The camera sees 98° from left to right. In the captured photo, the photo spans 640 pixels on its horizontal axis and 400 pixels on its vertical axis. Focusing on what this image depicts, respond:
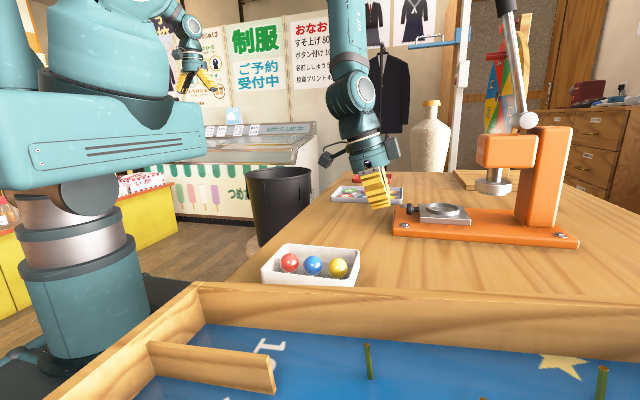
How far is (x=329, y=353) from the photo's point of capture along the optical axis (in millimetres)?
211

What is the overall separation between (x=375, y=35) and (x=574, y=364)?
168.25 inches

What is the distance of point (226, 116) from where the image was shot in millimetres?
2949

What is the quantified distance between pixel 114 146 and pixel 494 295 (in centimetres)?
44.7

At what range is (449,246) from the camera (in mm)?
430

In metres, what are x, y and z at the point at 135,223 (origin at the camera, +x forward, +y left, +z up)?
(2.086, 1.366, -0.174)

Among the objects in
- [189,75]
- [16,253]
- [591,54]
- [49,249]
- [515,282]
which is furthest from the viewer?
[591,54]

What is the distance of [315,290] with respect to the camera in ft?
0.744

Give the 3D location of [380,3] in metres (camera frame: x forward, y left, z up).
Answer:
(3.624, -0.778, 2.528)

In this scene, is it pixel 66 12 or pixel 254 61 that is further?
pixel 254 61

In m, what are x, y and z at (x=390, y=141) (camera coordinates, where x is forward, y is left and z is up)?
(0.484, -0.121, 0.101)

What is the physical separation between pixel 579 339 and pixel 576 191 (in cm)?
70.4

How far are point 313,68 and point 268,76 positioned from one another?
0.486m

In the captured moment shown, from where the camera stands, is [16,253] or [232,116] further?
[232,116]

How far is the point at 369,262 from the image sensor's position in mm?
392

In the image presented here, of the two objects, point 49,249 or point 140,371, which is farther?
point 49,249

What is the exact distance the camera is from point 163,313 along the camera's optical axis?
0.740 feet

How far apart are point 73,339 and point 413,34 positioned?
4247 mm

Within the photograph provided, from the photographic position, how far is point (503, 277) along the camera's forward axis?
0.343 meters

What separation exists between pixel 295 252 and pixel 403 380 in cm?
24.3

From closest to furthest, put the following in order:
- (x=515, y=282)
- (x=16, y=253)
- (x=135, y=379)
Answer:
(x=135, y=379) → (x=515, y=282) → (x=16, y=253)

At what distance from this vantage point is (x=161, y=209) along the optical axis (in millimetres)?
2305

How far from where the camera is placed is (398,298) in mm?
203
